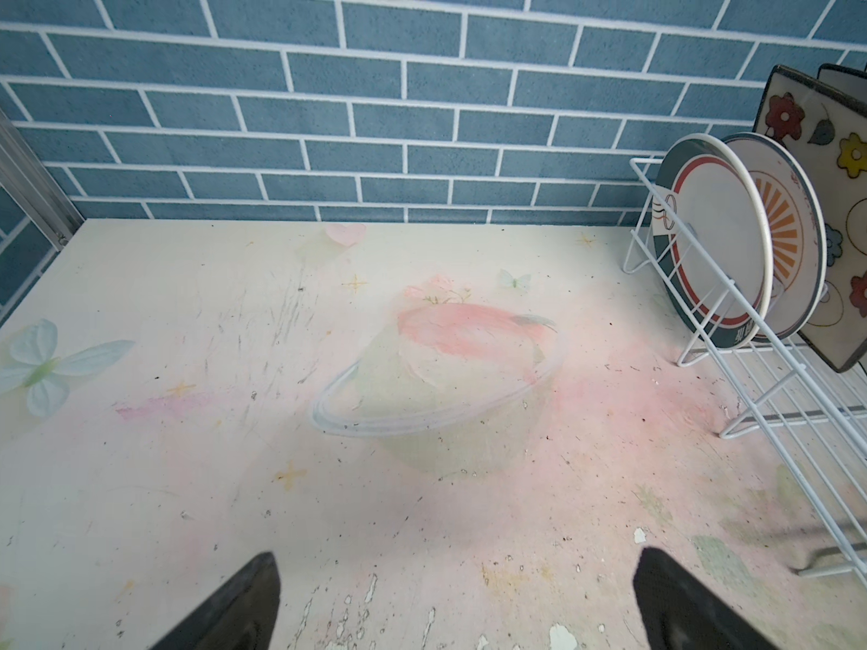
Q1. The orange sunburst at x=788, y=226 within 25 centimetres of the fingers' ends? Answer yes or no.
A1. No

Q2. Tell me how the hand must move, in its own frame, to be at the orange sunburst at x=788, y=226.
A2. Right by 26.8 centimetres, up by 3.8 centimetres, forward by 24.3 centimetres

